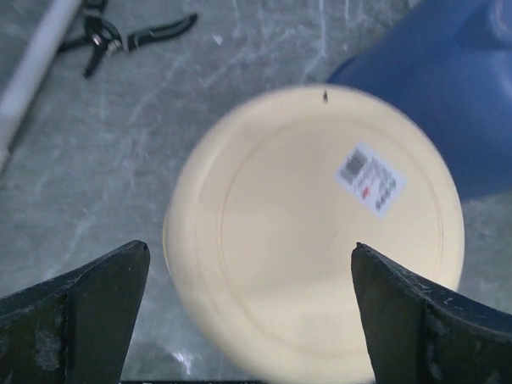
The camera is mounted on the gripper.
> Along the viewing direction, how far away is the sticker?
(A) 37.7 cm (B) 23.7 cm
(B) 23.7 cm
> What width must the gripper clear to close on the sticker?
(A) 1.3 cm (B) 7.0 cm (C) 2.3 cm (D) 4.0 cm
(D) 4.0 cm
